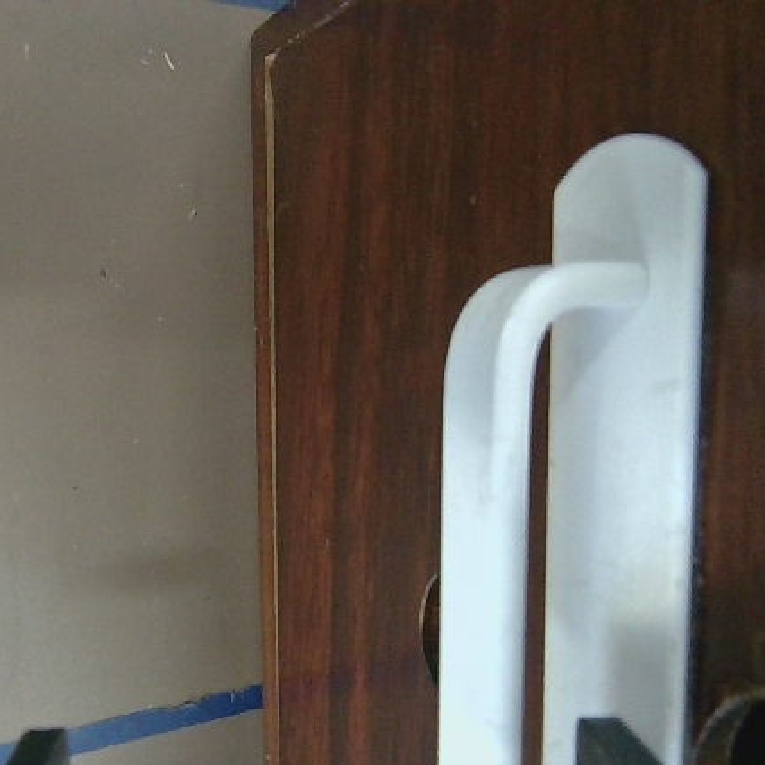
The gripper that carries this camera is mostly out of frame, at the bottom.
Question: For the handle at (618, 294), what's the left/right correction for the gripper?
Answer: 45 mm right, approximately.

